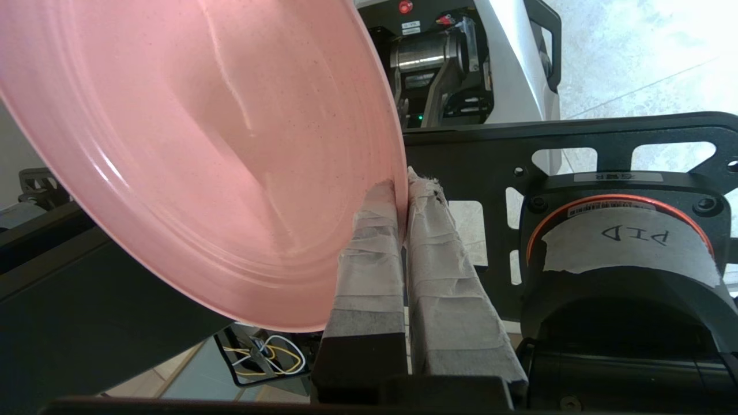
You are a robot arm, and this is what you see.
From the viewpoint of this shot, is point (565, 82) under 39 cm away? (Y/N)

N.

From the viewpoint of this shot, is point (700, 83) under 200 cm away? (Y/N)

Y.

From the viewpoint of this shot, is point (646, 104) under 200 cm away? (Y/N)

Y.

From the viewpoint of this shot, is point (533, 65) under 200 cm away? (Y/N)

Y.

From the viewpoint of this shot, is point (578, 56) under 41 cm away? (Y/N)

N.

